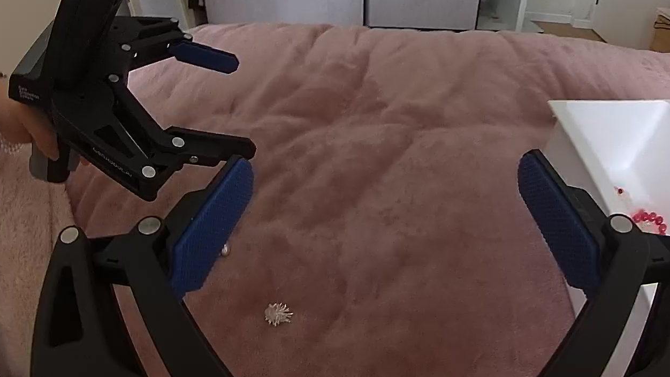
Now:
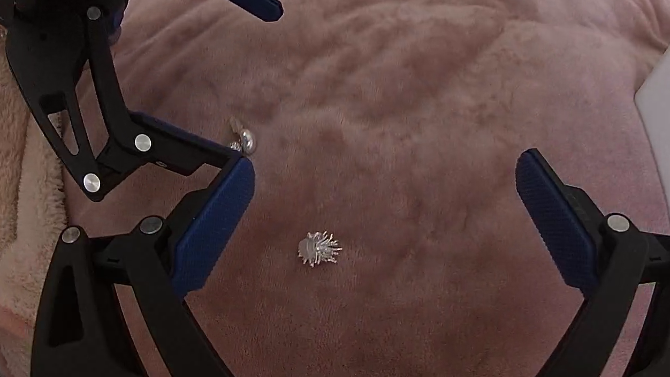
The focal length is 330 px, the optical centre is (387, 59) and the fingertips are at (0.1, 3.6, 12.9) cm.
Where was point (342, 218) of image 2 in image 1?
[291, 293]
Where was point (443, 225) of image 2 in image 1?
[361, 295]
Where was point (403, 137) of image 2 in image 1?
[330, 238]
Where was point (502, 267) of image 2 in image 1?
[405, 320]
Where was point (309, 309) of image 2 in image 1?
[276, 352]
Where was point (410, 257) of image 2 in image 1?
[341, 317]
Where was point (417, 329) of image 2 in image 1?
[348, 362]
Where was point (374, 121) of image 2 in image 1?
[309, 228]
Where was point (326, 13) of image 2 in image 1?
[269, 145]
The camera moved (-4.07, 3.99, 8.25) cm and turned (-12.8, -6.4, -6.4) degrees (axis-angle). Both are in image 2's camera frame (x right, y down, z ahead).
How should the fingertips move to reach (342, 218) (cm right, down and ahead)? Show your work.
Same point in image 1: (291, 293)
Lens distortion: too large to triangulate
Depth ≈ 15.0 cm
Right of the camera ≈ -2.2 cm
Down from the camera ≈ 7.9 cm
From the fingertips = (right, down, depth) − fingertips = (-2.2, 7.9, 15.0) − (0.1, 3.6, 12.9) = (-2.3, 4.3, 2.1) cm
Between the fingers? no
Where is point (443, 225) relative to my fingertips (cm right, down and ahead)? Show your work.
Same point in image 1: (361, 295)
Lens distortion: too large to triangulate
Depth ≈ 15.1 cm
Right of the camera ≈ 2.9 cm
Down from the camera ≈ 8.4 cm
From the fingertips = (right, down, depth) − fingertips = (2.9, 8.4, 15.1) − (0.1, 3.6, 12.9) = (2.8, 4.8, 2.2) cm
Between the fingers? no
